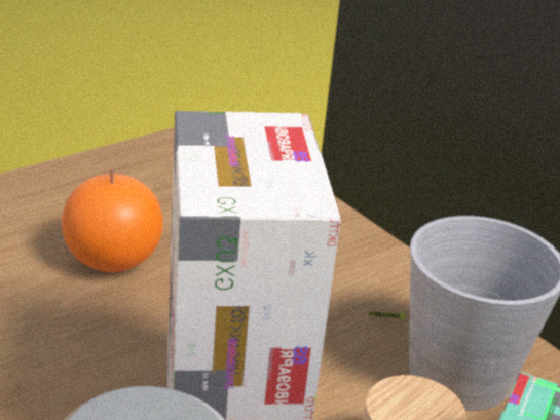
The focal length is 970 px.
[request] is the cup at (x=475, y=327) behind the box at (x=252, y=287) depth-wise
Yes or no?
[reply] Yes
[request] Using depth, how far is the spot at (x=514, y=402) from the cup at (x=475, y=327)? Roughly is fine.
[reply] Best guess: 0.08 m.
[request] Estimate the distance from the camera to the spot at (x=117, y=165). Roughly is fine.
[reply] I'd say 0.74 m.
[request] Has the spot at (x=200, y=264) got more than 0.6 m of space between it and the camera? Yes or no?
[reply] No
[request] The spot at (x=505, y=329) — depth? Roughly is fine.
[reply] Roughly 0.50 m from the viewpoint.
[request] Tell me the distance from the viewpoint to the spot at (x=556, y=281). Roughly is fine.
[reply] About 0.52 m from the camera.
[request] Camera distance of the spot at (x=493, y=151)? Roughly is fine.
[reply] The spot at (x=493, y=151) sits about 0.78 m away.
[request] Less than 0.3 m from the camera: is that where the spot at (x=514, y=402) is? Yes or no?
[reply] No
